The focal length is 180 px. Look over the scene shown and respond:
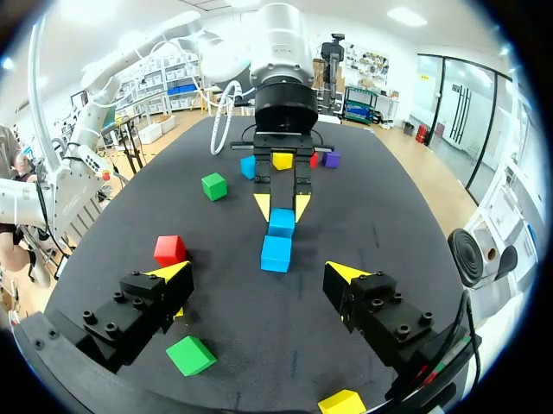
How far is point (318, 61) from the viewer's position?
2.869 meters

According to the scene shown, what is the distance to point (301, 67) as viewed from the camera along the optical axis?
188 millimetres

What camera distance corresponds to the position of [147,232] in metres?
0.235

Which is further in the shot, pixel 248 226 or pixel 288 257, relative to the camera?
pixel 248 226

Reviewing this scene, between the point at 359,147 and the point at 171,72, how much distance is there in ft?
16.407

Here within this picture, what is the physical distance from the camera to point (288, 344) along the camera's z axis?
0.442ft

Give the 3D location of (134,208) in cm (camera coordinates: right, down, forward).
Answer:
(-23.9, 1.4, 27.3)

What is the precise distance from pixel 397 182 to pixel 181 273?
0.442 m

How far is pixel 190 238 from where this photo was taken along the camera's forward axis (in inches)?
9.13

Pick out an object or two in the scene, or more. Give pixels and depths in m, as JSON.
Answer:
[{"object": "purple cube", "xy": [330, 159], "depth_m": 0.361}]

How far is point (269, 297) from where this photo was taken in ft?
0.576

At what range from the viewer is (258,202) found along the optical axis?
0.748 feet

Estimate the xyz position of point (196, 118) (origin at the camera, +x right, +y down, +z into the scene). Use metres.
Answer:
(-1.416, -1.712, 3.335)

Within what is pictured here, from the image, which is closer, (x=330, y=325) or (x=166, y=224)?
(x=330, y=325)

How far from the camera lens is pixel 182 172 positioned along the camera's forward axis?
1.170ft

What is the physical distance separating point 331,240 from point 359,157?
29.4cm

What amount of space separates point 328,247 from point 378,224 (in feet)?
0.346

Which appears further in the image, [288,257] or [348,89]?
[348,89]
